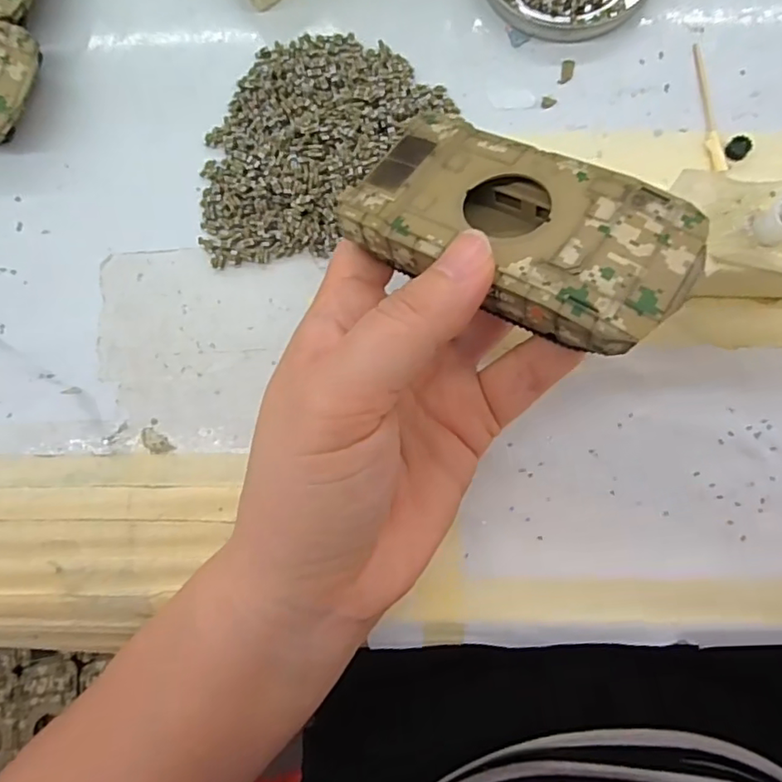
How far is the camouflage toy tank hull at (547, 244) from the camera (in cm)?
16.9
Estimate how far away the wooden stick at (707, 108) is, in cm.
24.2
